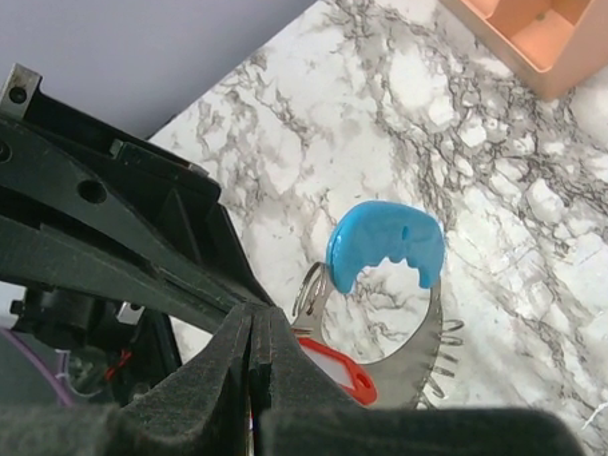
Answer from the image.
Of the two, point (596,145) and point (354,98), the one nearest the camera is point (596,145).
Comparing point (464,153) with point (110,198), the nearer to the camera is point (110,198).
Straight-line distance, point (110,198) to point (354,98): 0.427 m.
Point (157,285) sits 0.179 m from the camera.
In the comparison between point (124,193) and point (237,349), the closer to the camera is point (237,349).
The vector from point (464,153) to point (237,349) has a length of 0.417 m.
